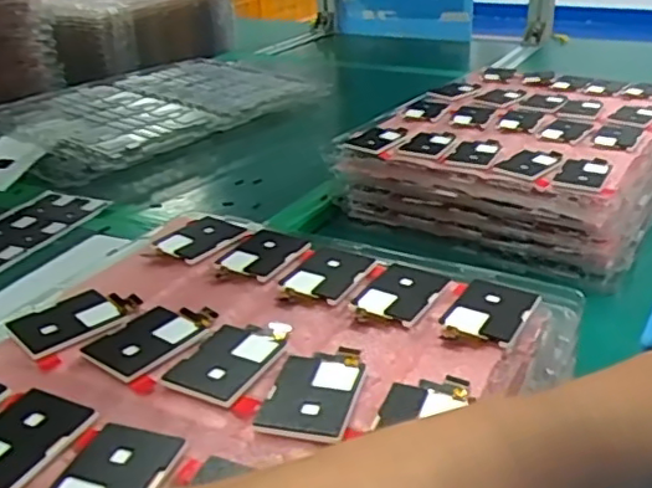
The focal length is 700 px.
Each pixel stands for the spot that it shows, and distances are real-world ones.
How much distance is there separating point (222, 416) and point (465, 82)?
55.0 centimetres

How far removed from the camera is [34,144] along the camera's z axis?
702 mm

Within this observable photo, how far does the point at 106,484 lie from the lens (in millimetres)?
243

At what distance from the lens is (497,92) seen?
710 millimetres

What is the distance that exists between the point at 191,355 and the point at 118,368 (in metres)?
0.03

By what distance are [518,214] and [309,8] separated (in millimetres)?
1915

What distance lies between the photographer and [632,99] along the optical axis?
0.67 meters

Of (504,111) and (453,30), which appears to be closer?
(504,111)

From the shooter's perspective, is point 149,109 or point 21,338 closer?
point 21,338

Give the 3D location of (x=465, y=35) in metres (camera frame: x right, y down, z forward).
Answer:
(0.264, -0.395, 1.319)

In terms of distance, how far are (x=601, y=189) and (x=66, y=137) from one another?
0.50 m

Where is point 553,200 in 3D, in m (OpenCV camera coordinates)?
(0.166, -0.032, 0.503)

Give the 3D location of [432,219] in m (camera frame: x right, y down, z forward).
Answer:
(0.089, -0.021, 0.578)

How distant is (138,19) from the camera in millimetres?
979

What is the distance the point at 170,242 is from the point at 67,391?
12.3 cm

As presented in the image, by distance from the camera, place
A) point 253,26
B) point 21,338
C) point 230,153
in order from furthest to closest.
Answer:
point 253,26 > point 230,153 > point 21,338

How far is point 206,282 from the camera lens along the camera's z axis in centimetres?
37.3

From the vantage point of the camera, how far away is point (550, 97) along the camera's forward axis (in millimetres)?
685

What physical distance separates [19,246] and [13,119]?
10.49 inches

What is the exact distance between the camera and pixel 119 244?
1.792ft

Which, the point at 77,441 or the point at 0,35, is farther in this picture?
the point at 0,35

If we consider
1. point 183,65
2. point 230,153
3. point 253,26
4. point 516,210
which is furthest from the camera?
point 253,26

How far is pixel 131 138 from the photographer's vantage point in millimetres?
694
